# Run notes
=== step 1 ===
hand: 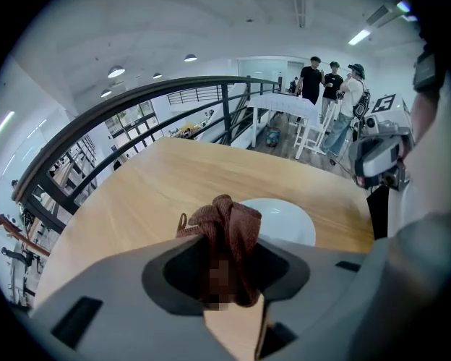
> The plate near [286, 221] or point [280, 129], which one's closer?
Pretty sure it's the plate near [286, 221].
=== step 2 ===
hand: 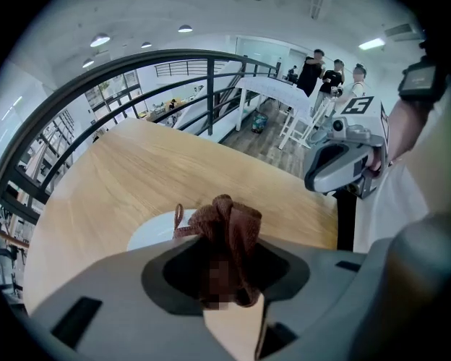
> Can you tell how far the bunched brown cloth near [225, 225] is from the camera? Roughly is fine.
Roughly 8 centimetres from the viewpoint.
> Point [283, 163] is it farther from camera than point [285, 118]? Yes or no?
no
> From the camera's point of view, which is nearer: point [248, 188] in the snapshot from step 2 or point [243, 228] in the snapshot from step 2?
Looks like point [243, 228] in the snapshot from step 2.
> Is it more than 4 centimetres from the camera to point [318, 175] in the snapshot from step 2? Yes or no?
yes
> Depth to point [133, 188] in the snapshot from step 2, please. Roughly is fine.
Estimated at 18 centimetres.
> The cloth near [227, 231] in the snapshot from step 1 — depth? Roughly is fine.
I'd say 9 centimetres.
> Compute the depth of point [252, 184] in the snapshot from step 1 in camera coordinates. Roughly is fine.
23 centimetres or so.
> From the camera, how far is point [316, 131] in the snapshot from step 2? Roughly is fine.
It's about 143 centimetres away.
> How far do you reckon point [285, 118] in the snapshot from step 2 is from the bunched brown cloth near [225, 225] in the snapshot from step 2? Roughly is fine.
Looks like 277 centimetres.
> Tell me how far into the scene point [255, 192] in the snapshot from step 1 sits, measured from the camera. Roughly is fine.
It's roughly 22 centimetres from the lens.
